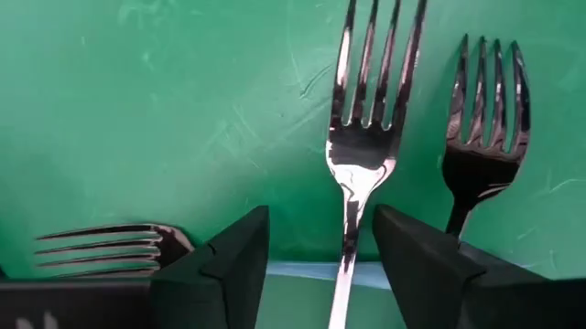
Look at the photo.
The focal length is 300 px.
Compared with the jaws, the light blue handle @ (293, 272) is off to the left.
